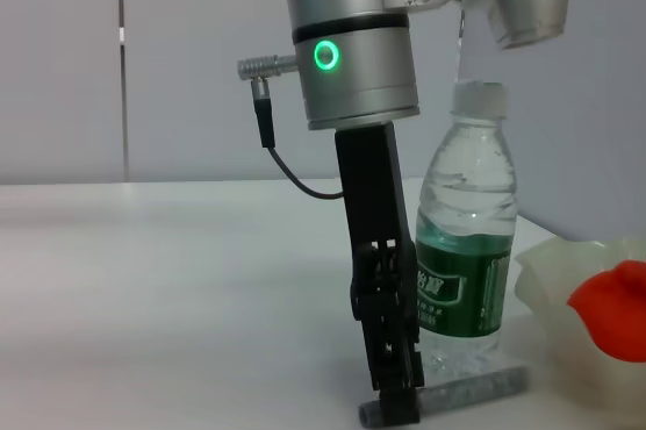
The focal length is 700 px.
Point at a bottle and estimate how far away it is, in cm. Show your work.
Position in the image: (466, 226)
Edge pixels: (417, 227), (511, 240)
Apparent size = sqrt((511 - 417)^2 + (240 - 227)^2) = 95 px
Real size ≈ 5.6 cm
Depth = focal length * real size / apparent size = 700 * 5.6 / 95 = 41.3 cm
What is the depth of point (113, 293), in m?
0.506
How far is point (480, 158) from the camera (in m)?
0.403
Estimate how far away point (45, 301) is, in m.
0.486
